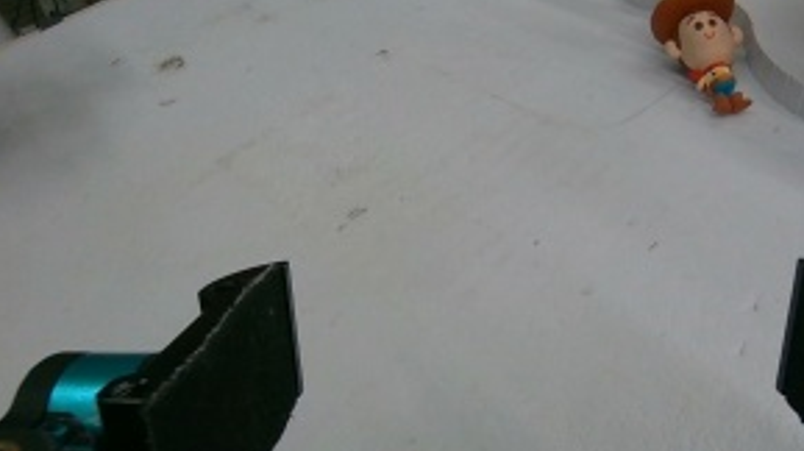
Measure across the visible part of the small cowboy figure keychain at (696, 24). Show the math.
Actual size ≈ 3.6 cm
Endpoints: (652, 30), (729, 20)
Size in the image = √((729 − 652)² + (30 − 20)²) = 78 px
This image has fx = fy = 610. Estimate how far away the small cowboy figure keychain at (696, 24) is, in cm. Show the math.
Depth = focal length × actual size ÷ size in the image = 610 × 3.6 ÷ 78 = 28.2 cm
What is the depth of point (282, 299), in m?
0.100
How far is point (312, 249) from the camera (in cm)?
25.5
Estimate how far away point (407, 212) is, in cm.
26.0
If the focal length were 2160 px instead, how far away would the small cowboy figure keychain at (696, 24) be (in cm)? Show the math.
Depth = focal length × actual size ÷ size in the image = 2160 × 3.6 ÷ 78 = 99.7 cm
